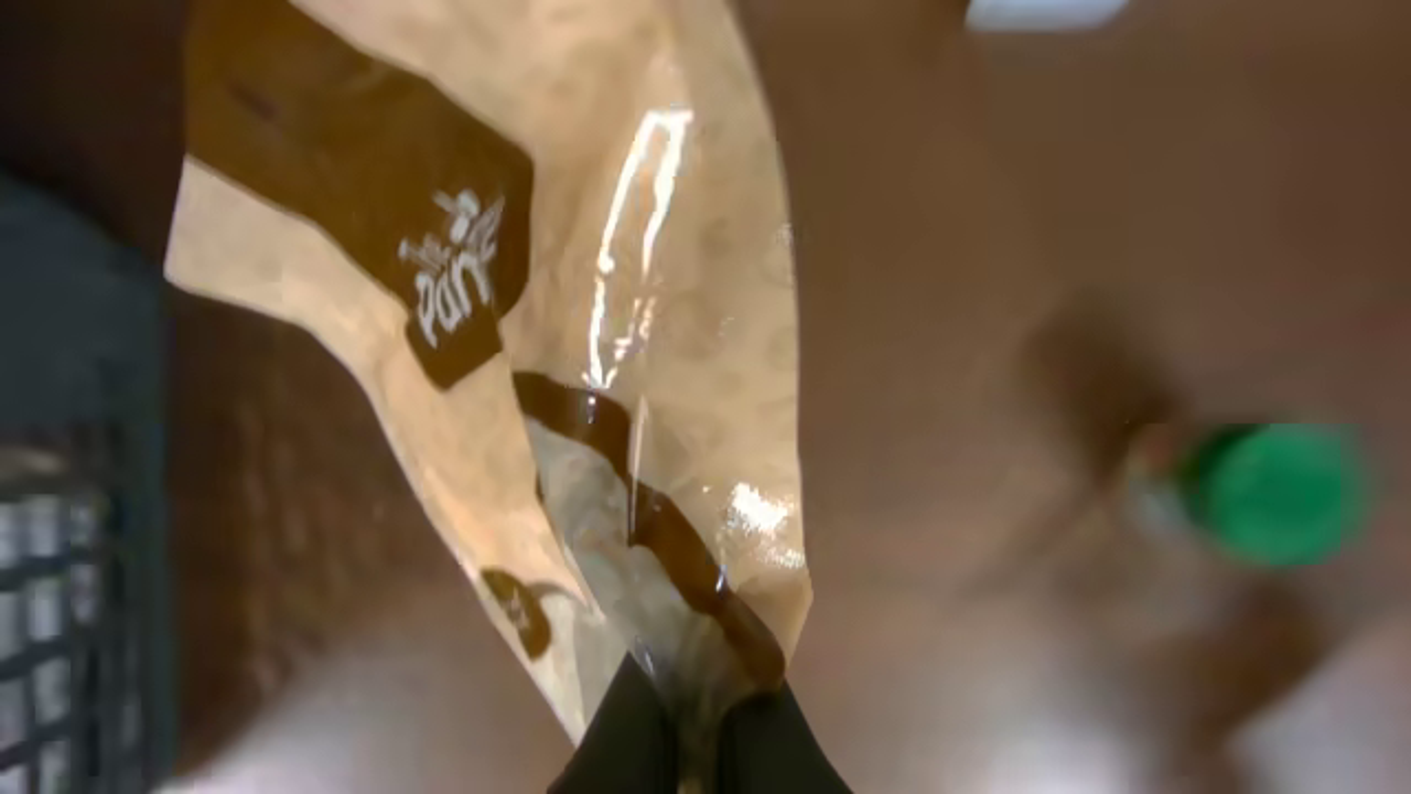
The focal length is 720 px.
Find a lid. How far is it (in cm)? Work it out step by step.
Position in the image: (1275, 484)
Opposite edges: (1276, 424), (1276, 565)
Apparent span = 565 − 424 = 141 px
Real span ≈ 6.7 cm
Distance = focal length × real span ÷ apparent span = 720 × 6.7 ÷ 141 = 34.2 cm
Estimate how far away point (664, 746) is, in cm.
6.8
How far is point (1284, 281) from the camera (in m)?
0.42
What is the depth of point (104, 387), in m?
0.39
